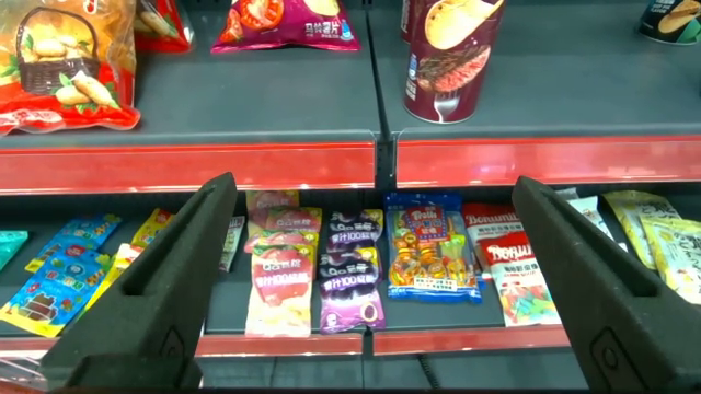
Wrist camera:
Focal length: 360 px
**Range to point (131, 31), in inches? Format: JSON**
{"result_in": 14}

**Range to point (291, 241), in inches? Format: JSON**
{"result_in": 27}

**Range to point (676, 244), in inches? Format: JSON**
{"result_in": 27}

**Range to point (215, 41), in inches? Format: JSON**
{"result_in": 17}

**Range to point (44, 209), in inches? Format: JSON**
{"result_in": 30}

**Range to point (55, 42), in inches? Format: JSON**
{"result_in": 12}

